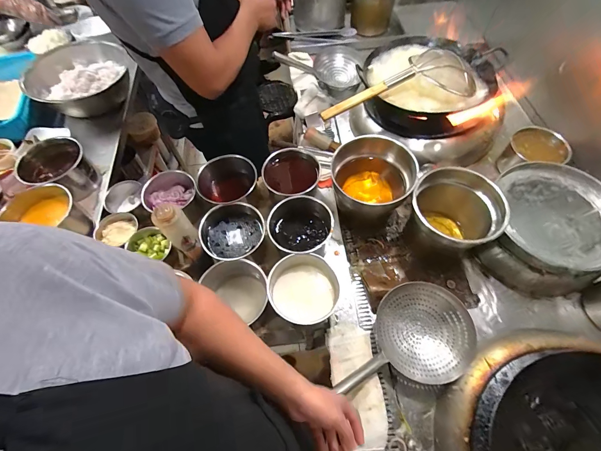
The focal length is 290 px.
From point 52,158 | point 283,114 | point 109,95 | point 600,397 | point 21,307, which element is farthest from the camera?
point 283,114

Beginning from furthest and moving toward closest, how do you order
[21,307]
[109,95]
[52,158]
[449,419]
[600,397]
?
[109,95]
[52,158]
[449,419]
[600,397]
[21,307]

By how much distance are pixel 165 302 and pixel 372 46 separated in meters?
1.258

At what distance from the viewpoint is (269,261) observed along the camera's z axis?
2.660 feet

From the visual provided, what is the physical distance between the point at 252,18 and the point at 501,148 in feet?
2.969

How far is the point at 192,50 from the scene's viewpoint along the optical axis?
64.8 centimetres

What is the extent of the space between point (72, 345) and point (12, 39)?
59.87 inches

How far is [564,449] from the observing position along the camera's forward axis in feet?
1.802

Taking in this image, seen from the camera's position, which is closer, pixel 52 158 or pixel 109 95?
pixel 52 158

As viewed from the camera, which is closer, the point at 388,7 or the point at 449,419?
the point at 449,419

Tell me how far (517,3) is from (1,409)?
1860 mm

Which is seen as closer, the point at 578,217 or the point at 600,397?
the point at 600,397

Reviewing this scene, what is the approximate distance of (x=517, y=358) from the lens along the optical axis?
63.6 centimetres

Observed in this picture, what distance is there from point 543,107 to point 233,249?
1.301m

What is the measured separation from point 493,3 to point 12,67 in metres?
1.925

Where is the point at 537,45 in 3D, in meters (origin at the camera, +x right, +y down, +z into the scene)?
(1.039, -0.789, 1.293)

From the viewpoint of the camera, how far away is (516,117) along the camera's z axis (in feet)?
3.242

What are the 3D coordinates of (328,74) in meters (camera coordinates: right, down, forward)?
(0.121, -0.643, 1.249)

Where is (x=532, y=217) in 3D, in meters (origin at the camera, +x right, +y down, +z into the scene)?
(0.601, -0.022, 0.764)

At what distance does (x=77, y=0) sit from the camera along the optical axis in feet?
4.062

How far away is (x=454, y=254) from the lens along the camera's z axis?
2.757ft

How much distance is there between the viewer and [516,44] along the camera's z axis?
133.2 cm

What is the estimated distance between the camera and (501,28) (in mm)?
1328
